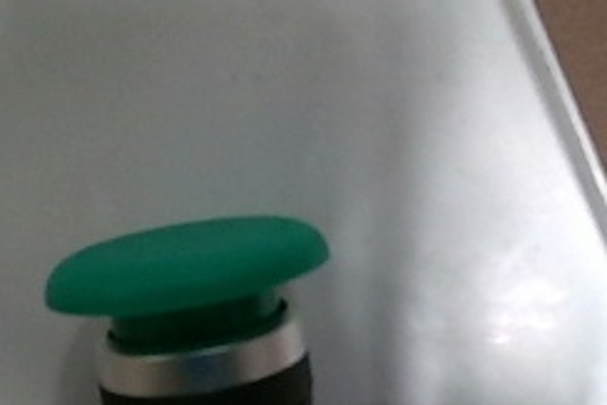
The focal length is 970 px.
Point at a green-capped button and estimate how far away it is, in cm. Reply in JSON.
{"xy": [177, 284], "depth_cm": 13.3}
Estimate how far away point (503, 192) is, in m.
0.162
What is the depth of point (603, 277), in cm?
16.5
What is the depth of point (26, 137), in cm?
16.1
